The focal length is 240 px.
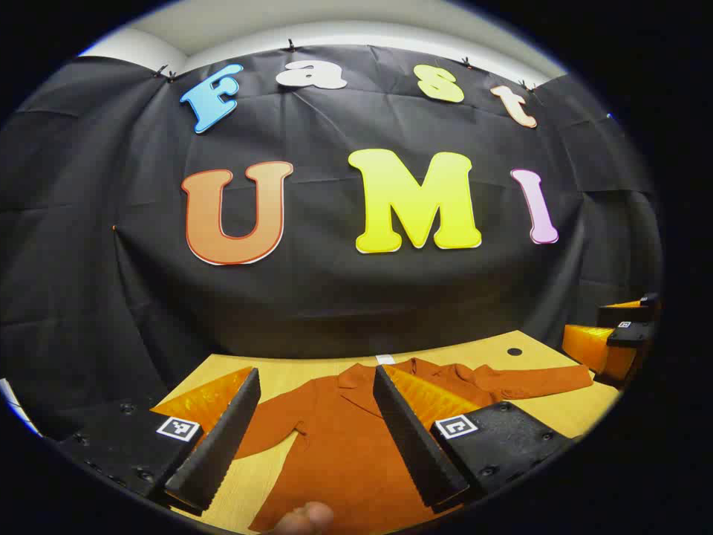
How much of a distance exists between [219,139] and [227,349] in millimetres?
725

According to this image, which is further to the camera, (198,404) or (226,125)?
(226,125)

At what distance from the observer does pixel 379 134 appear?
22.05 inches

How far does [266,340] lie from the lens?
1.950 ft

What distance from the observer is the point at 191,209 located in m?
0.511

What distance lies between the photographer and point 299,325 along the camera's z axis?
585mm

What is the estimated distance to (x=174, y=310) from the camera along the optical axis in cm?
57.0

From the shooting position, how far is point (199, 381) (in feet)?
1.417

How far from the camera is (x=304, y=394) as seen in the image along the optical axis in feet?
1.440

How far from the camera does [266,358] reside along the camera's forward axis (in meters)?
0.604

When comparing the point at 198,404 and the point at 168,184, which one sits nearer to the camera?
the point at 198,404

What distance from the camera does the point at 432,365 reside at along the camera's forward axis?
551 mm

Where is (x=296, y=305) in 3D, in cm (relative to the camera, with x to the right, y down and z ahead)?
(-14.6, 10.8, 56.5)

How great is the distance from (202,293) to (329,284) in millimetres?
349

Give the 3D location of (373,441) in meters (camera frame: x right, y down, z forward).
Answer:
(0.047, 0.343, 0.311)

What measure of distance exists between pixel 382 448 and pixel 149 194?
93.3 cm

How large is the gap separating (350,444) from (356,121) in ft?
2.795

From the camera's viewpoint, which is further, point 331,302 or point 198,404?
point 331,302

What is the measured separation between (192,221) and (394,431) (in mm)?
661

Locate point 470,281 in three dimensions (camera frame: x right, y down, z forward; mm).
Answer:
(311, 42, 592)

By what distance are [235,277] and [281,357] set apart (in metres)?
0.289
